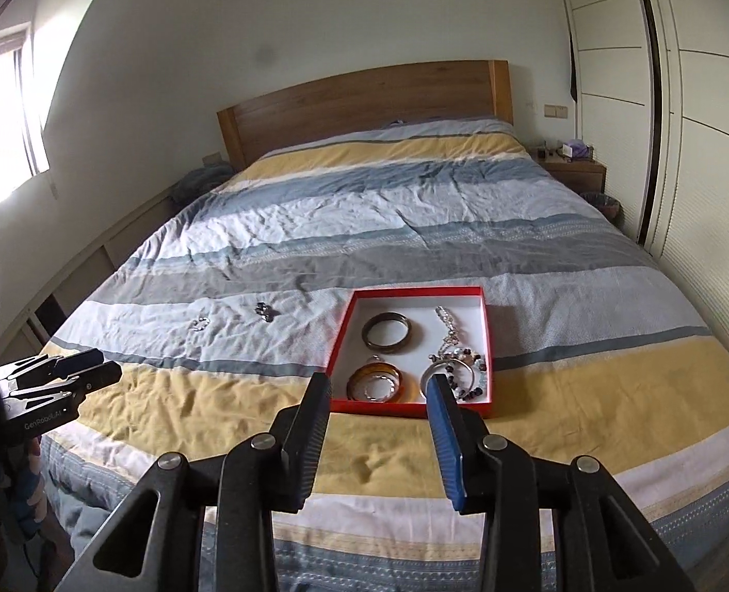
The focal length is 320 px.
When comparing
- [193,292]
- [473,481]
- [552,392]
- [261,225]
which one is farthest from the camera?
[261,225]

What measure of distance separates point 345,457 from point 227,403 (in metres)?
0.20

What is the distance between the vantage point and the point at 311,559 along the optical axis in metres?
0.23

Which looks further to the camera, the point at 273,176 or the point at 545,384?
the point at 273,176

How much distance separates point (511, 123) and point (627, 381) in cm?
175.8

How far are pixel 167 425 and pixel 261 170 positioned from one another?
146.6 cm

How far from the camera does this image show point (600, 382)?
12.30 inches

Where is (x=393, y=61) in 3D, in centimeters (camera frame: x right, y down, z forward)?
(15.5, -138.3, 149.5)

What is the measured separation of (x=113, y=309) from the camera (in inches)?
28.25

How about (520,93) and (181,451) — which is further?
(520,93)

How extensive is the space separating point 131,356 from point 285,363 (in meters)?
0.39

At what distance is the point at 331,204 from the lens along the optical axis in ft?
3.33

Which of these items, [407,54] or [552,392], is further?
[407,54]

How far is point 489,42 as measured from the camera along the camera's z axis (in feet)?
4.36

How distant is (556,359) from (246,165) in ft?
7.05

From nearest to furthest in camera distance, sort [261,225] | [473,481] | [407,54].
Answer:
[473,481] < [261,225] < [407,54]

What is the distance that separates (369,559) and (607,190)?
1.98 metres

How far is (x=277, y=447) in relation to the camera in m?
0.07

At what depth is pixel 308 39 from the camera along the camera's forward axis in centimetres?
145.2

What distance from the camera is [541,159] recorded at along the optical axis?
1.47 meters

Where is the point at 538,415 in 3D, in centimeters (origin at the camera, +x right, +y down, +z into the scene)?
(19.9, 13.8, 30.9)

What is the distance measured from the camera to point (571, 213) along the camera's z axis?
0.69 meters

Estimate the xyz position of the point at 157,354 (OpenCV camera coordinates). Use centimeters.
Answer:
(-42.0, 11.4, 53.7)
